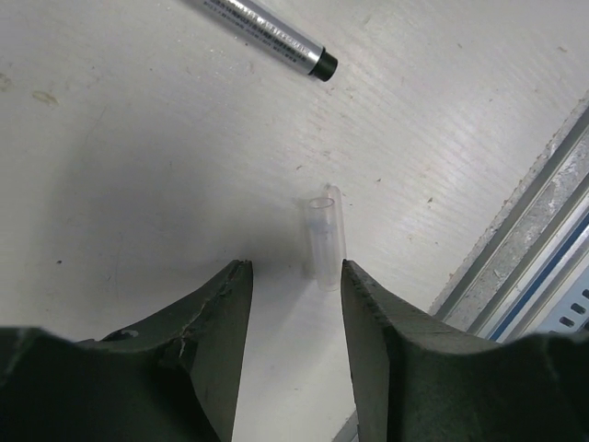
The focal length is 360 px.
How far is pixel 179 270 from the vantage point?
0.145 m

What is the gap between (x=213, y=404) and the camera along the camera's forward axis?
0.289 ft

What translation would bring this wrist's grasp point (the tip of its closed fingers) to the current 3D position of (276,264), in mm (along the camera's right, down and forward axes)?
(-8, -1, 7)

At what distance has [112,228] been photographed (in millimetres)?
132

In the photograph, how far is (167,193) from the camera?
13.3 cm

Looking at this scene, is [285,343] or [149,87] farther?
[285,343]

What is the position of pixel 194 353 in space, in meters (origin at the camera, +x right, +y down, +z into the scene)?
(-0.020, 0.026, 0.072)

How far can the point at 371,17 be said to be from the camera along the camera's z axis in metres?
0.128

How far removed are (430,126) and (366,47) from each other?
1.69 inches

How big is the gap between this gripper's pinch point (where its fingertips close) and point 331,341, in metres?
0.055

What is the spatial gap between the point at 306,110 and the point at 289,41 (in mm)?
26

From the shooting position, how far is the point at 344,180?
0.149 m

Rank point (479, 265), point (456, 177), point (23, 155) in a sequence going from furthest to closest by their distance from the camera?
point (479, 265) → point (456, 177) → point (23, 155)

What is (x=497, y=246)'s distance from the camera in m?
0.192

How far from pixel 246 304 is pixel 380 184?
7.5cm

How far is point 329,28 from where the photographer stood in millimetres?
125

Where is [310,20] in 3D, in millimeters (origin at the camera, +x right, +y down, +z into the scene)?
(5, -70, 123)

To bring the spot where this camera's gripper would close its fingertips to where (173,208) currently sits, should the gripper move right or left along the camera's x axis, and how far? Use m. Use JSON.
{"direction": "left", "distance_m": 0.046}

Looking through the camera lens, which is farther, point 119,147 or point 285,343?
point 285,343

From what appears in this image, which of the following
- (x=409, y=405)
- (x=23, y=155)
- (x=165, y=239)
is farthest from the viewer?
(x=165, y=239)

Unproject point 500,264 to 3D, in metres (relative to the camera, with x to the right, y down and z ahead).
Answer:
(0.113, 0.022, 0.197)

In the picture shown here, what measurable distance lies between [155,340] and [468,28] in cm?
15.3

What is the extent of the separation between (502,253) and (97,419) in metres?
0.204

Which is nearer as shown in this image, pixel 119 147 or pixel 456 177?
pixel 119 147

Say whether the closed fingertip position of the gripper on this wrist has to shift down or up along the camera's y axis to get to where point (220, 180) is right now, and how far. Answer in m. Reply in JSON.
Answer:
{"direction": "up", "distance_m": 0.035}

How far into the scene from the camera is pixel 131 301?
5.71 inches

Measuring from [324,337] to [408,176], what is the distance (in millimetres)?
87
